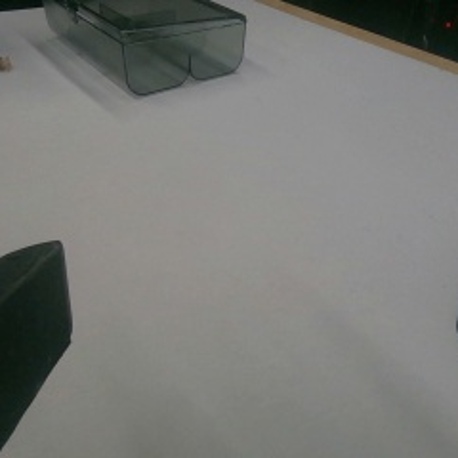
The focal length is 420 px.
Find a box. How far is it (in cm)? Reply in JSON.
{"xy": [149, 33], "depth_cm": 31.3}
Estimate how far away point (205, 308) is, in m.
0.190
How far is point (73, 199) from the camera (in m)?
0.243
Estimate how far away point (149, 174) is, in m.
0.266
